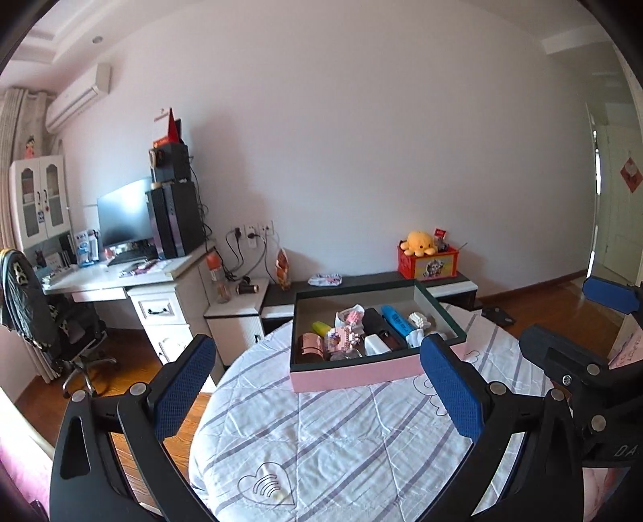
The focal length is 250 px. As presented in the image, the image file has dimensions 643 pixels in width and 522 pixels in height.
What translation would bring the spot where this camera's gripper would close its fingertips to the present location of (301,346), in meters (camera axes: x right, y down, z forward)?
(-0.022, 0.098, 0.254)

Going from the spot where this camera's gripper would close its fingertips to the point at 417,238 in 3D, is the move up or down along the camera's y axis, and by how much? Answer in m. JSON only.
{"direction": "up", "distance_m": 0.178}

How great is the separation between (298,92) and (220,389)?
1.437 metres

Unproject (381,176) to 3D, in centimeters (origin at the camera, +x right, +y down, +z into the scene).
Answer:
(37.9, -51.0, 133.3)

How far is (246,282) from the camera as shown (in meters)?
1.390

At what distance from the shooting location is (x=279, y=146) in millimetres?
1263

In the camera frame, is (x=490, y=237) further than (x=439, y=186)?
Yes

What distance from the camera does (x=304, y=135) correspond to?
1.247 metres

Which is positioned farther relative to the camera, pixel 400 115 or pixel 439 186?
pixel 439 186

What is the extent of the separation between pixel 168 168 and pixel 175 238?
360 mm

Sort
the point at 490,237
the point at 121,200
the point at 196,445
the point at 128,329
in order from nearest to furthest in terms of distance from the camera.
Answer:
the point at 196,445 < the point at 121,200 < the point at 490,237 < the point at 128,329

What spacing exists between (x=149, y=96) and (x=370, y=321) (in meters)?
1.850

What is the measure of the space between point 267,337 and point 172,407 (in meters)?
0.436

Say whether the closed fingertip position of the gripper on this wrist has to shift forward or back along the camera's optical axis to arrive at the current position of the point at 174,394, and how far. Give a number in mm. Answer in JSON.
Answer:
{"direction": "back", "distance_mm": 60}

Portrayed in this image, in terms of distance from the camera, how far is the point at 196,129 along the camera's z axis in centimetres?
119.9

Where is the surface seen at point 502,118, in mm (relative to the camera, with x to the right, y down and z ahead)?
(1373, -1071, 1176)

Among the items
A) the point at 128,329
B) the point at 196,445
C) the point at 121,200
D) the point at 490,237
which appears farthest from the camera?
the point at 128,329

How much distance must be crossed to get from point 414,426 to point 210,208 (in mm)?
1449

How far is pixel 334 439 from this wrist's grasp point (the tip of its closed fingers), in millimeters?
227

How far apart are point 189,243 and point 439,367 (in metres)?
1.291

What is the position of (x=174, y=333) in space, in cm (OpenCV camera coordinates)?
(-67.0, 32.9, 101.0)

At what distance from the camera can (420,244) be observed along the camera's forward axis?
1.267 metres

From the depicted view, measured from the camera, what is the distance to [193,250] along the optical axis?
47.19 inches

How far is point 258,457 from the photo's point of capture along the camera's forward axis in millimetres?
231

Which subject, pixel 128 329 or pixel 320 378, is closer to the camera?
pixel 320 378

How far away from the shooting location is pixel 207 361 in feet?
0.325

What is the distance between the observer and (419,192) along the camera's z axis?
1.365 meters
